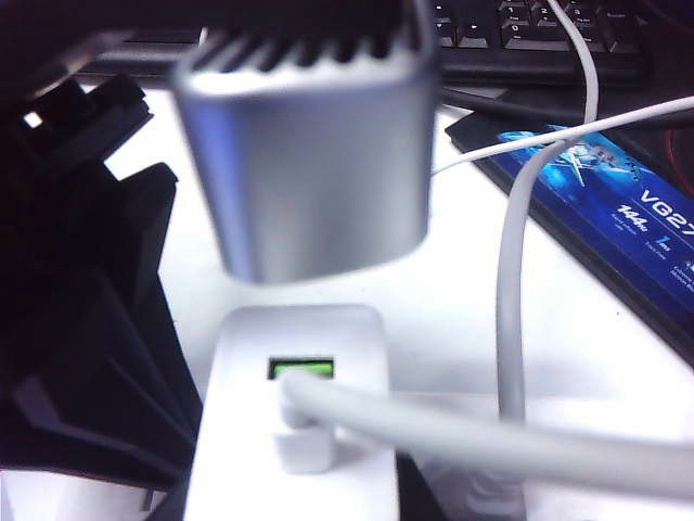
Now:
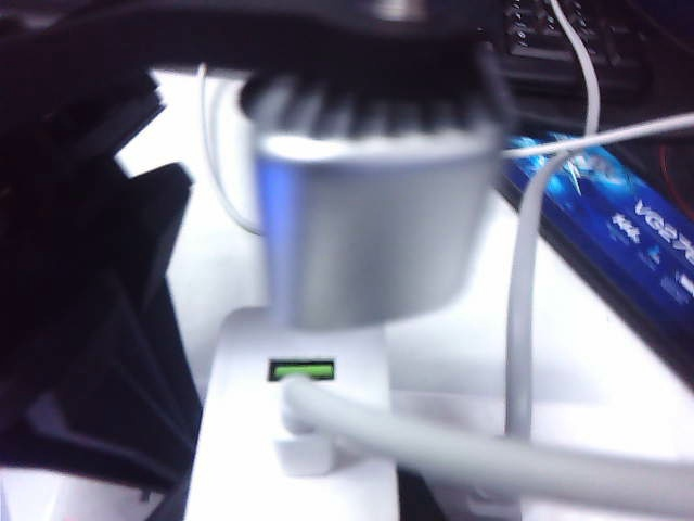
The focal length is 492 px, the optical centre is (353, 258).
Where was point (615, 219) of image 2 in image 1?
[620, 209]
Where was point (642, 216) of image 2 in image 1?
[649, 203]
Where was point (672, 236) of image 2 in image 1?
[681, 221]
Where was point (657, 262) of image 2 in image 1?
[667, 249]
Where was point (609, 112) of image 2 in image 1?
[610, 100]
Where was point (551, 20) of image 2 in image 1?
[544, 10]
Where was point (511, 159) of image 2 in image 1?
[508, 153]
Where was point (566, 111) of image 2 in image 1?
[565, 102]
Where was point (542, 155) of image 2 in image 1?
[540, 146]
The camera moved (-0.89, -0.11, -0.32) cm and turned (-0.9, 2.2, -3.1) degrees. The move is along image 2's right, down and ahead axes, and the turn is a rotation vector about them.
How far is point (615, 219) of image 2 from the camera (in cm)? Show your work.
In image 1: (620, 209)
Lens distortion: small
With the camera's turn undone = (620, 209) rotated by (0.9, -2.2, 3.1) degrees = (599, 216)
Disparity in x = 599 - 615 = -16 px
Pixels from centre = 599 - 353 = 246 px
Depth = (focal length * move right - pixels from centre * move ahead) / disparity = (492 * (-0.89) - 246 * (-0.32)) / (-16) = (-437.88 - (-78.72)) / (-16) = -359.16 / (-16) = 22.4 cm
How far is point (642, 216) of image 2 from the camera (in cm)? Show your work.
In image 1: (649, 203)
Lens distortion: small
With the camera's turn undone = (649, 203) rotated by (0.9, -2.2, 3.1) degrees = (627, 212)
Disparity in x = 627 - 642 = -15 px
Pixels from centre = 627 - 353 = 274 px
Depth = (focal length * move right - pixels from centre * move ahead) / disparity = (492 * (-0.89) - 274 * (-0.32)) / (-15) = (-437.88 - (-87.68)) / (-15) = -350.2 / (-15) = 23.3 cm
